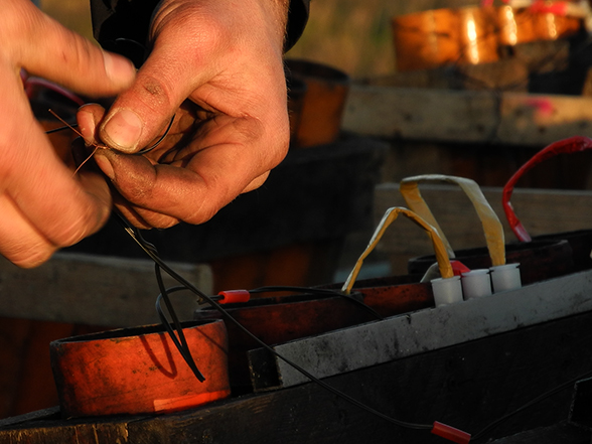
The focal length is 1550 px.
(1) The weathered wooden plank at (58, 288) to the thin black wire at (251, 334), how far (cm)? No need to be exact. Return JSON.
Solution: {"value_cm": 49}
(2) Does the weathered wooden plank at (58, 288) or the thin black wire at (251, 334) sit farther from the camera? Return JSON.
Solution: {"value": "weathered wooden plank"}
